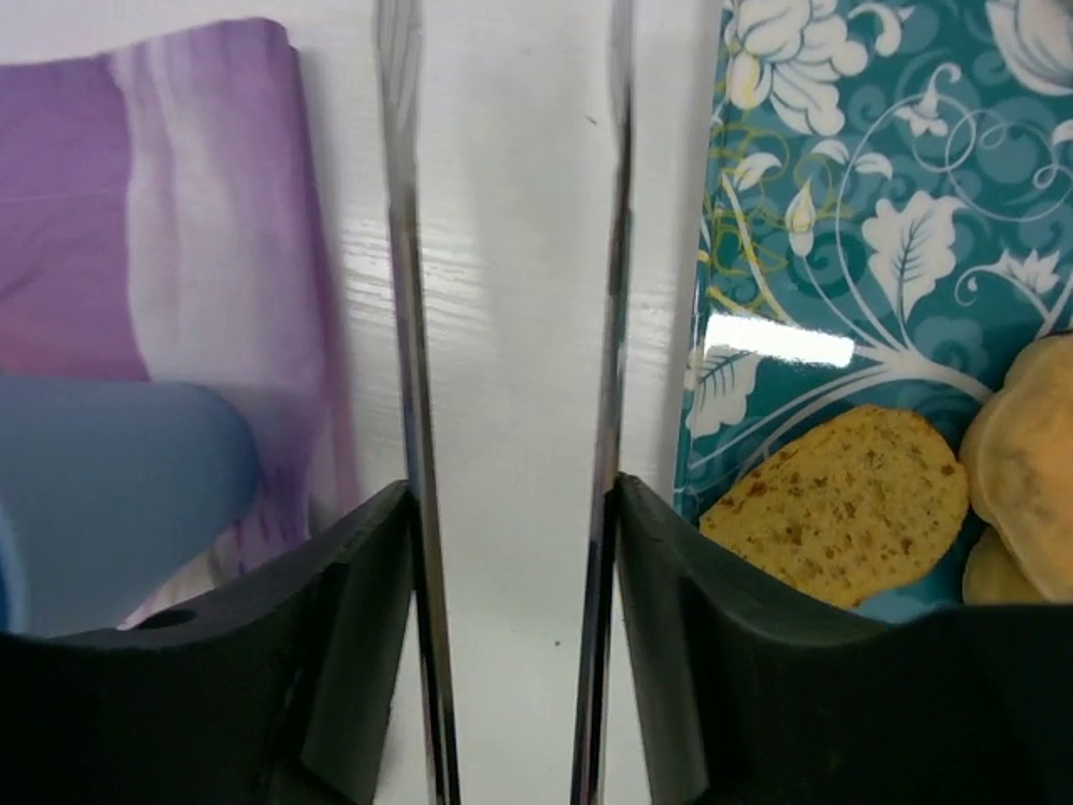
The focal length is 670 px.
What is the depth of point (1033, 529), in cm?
19.5
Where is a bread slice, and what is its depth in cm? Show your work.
Position in the image: (855, 510)
Opposite edges: (790, 444), (899, 584)
Apparent size = √((899 − 790)² + (584 − 444)²) = 177 px
Physical size ≈ 5.9 cm
Depth = focal length × physical size ÷ apparent size = 670 × 5.9 ÷ 177 = 22.3 cm
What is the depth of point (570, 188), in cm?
23.4
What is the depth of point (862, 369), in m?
0.235
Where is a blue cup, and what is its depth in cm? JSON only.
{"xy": [124, 477], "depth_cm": 16.0}
